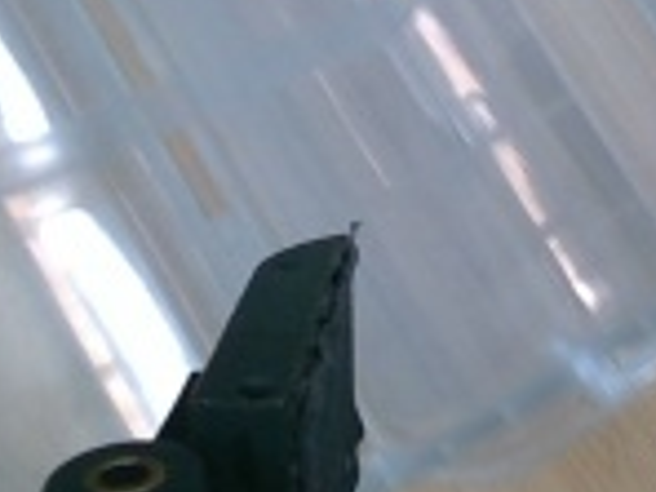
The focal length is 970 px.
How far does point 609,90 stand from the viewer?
0.43 metres

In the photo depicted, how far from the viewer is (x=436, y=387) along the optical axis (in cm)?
36.5

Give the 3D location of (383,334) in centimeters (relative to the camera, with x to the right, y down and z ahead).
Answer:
(2.2, 3.4, 36.8)

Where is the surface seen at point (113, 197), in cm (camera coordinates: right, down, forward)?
(-7.7, -1.8, 36.5)

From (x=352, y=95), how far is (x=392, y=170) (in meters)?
0.04

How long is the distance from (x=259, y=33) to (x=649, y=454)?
233mm

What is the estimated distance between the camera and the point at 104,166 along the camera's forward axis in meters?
0.37

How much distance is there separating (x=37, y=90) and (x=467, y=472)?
0.702 ft

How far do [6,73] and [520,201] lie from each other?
20.6 centimetres

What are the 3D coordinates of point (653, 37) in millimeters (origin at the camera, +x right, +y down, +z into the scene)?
(157, -100, 448)

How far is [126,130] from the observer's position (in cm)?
37.5

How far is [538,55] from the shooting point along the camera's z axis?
429mm

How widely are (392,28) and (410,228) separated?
92mm

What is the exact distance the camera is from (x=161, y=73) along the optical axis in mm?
386

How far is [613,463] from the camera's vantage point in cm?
37.0

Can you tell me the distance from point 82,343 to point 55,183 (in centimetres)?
6.1

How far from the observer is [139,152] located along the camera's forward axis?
373 millimetres

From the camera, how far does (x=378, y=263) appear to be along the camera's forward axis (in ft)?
1.24
